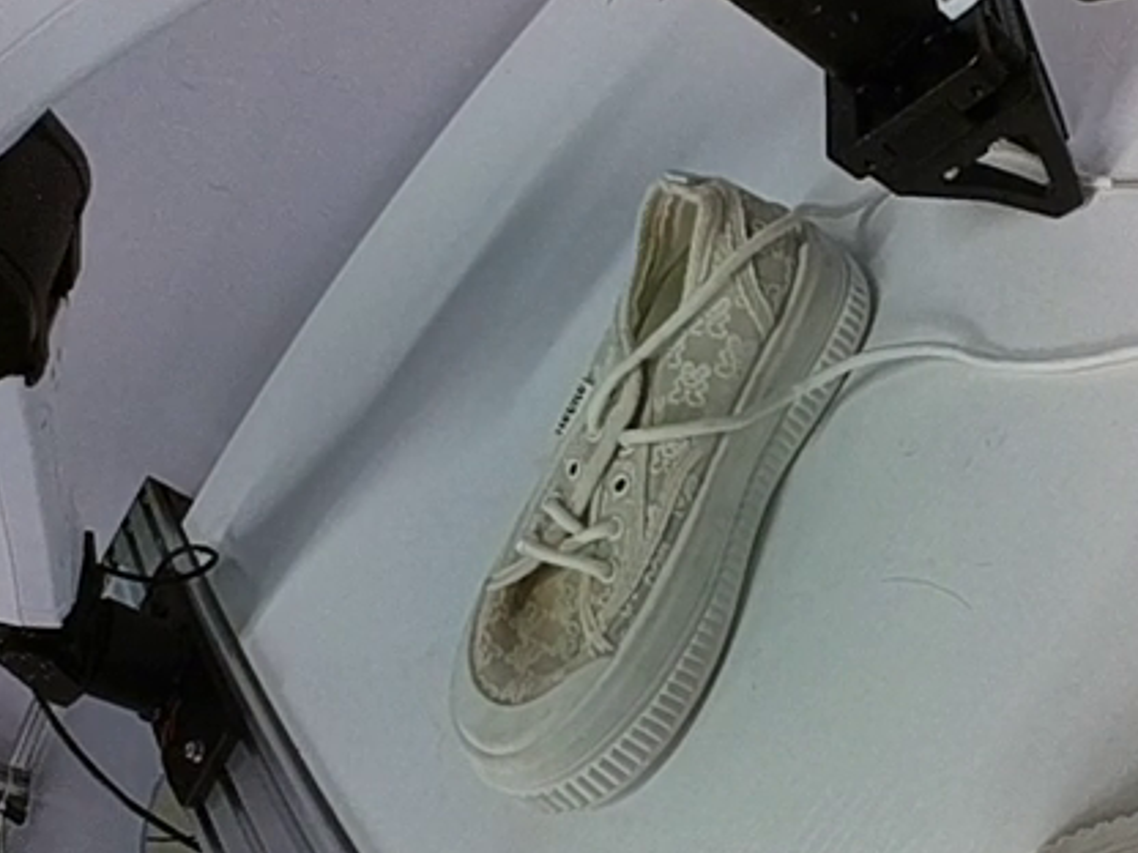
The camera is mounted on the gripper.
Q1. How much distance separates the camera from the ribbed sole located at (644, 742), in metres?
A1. About 0.322 m

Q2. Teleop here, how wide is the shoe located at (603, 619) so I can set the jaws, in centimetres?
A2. About 8.2 cm

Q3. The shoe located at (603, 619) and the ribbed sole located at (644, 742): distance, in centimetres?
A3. About 4.8 cm

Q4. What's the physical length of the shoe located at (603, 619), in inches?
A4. About 9.1 in

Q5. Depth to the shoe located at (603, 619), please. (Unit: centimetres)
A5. About 31.2 cm

